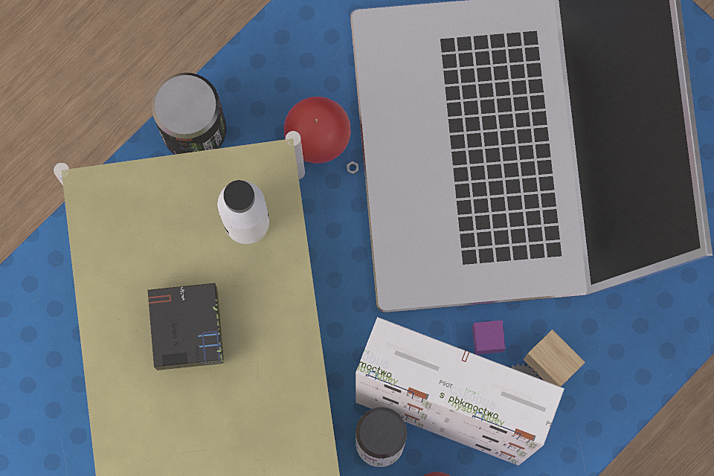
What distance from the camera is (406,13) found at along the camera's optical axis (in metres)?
2.103

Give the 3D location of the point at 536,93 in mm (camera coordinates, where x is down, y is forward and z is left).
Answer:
(-164, 2085, -204)

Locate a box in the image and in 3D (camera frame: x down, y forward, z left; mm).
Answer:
(185,326), at (90, 1856, 173)

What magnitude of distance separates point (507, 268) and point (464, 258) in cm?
4.9

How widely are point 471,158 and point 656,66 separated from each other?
0.249 m

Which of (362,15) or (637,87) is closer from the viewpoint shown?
(637,87)

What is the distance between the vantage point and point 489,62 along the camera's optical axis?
2.091m

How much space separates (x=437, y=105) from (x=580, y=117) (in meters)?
0.162

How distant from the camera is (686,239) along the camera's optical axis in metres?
1.881

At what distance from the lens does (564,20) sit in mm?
2085

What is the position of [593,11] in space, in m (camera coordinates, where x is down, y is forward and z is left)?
(-0.251, 2.034, -0.263)

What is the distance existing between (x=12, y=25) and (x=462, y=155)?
1.237m

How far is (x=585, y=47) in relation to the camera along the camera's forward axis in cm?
204.8

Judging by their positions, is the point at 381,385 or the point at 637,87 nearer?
the point at 381,385

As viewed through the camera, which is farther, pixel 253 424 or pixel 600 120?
pixel 600 120

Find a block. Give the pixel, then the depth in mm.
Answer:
(553,359), 1982 mm

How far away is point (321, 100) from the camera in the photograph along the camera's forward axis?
2.035 meters

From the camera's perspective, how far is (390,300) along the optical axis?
2.039 m

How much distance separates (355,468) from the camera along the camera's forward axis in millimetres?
2016
